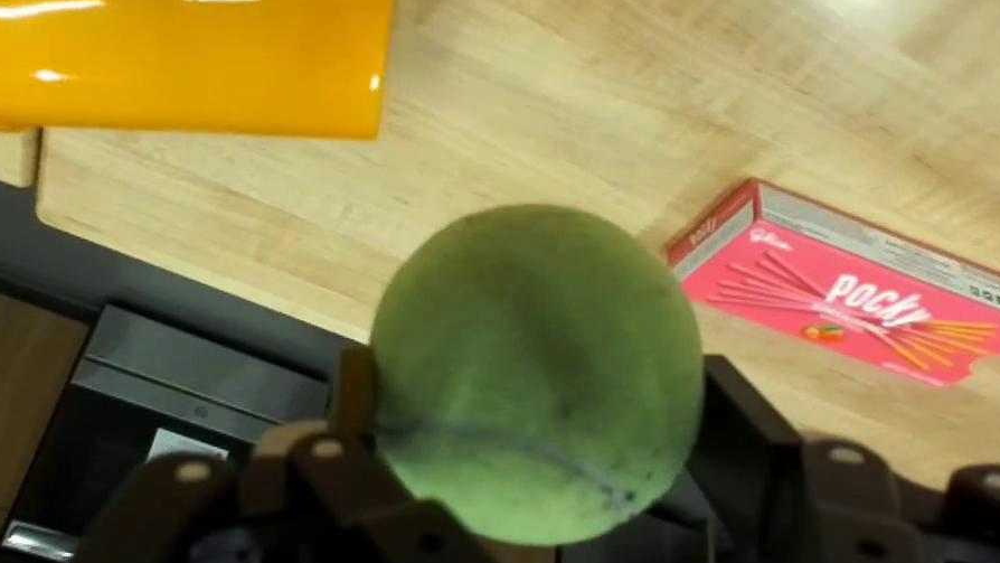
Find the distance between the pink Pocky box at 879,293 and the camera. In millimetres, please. 341 mm
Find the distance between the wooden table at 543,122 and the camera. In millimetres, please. 331 mm
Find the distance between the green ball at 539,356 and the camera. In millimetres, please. 144 mm
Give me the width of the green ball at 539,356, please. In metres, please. 0.060 m
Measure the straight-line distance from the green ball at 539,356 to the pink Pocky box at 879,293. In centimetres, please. 26.6 cm
